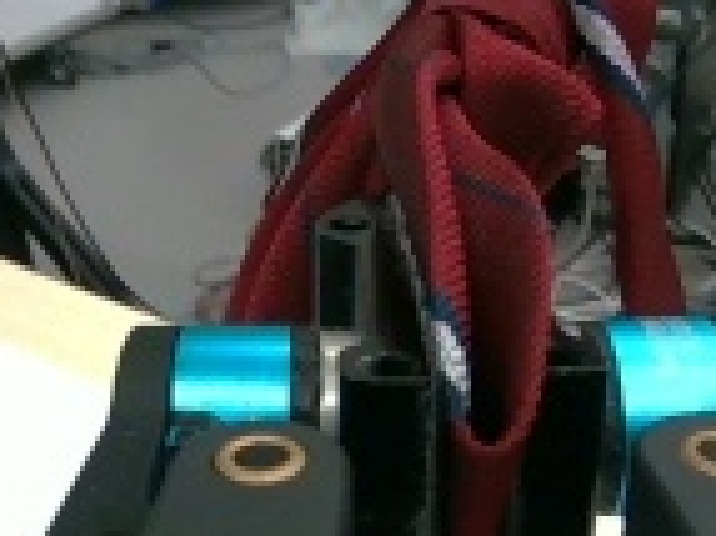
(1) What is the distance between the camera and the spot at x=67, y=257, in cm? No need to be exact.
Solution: around 150cm
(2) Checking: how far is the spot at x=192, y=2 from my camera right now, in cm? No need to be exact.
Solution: around 278cm
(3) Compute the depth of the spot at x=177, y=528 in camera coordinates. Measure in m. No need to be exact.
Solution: around 0.06m
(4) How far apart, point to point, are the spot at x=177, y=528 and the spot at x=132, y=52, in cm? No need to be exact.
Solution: around 257cm
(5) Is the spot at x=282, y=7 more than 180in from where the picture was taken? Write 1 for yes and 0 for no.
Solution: 0
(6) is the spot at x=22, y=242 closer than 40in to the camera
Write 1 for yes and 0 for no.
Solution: 0
